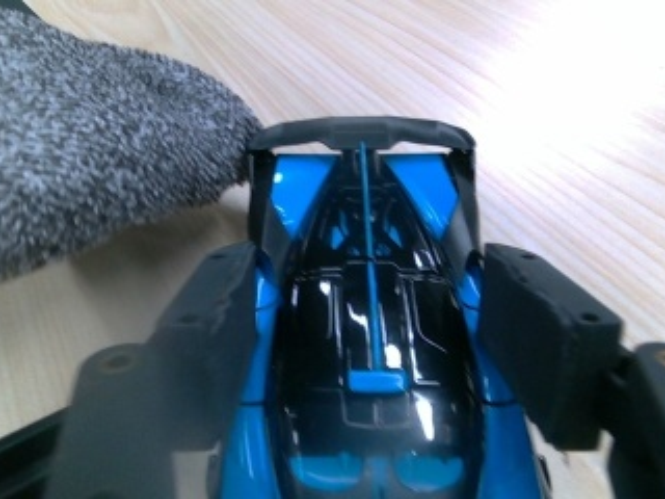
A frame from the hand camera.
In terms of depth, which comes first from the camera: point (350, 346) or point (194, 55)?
Point (350, 346)
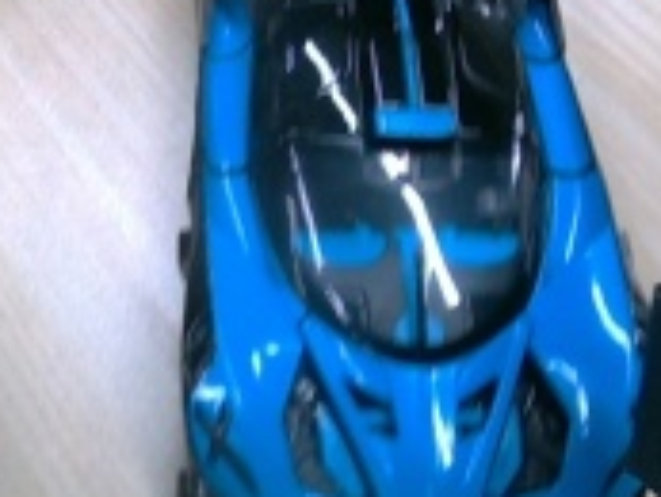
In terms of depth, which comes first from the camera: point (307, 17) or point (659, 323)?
Point (659, 323)
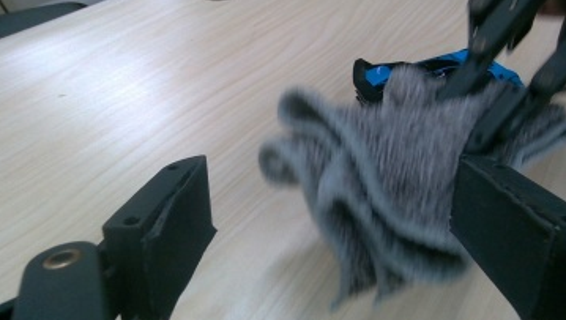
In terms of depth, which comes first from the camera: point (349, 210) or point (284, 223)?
Point (349, 210)
